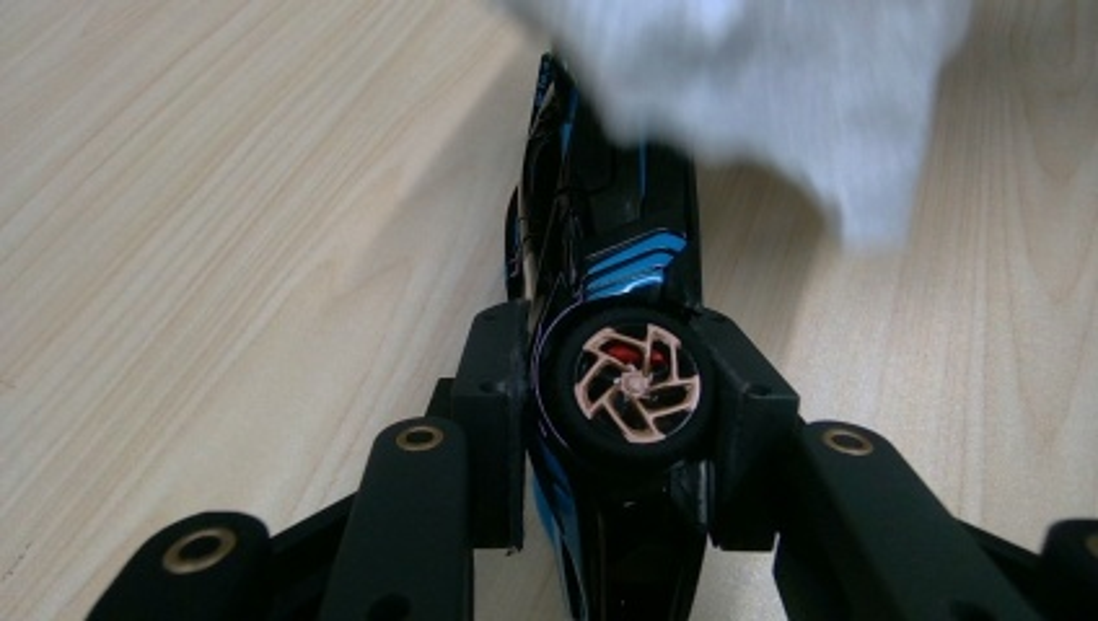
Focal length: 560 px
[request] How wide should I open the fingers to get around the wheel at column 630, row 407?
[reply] My estimate is 2.3 cm.
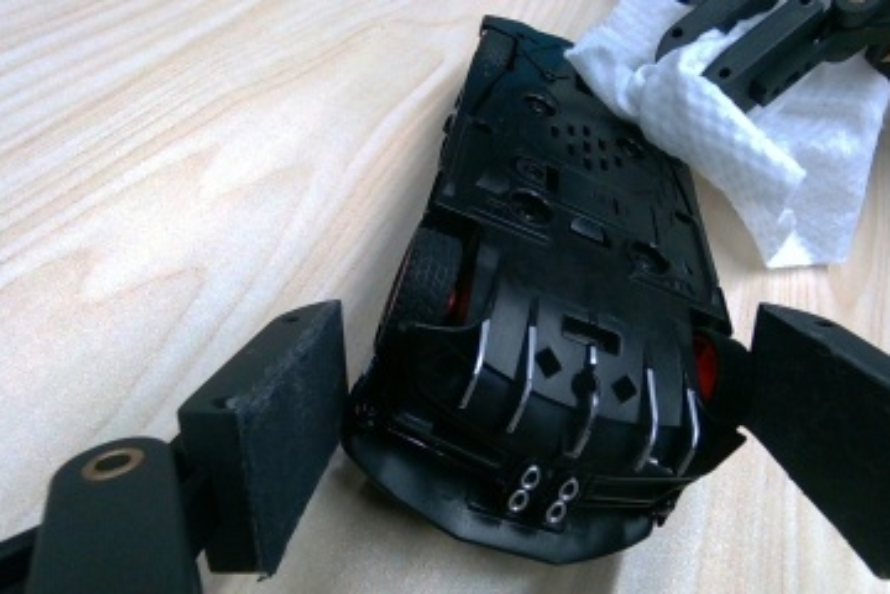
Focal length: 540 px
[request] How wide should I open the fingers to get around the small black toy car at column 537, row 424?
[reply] My estimate is 5.5 cm.
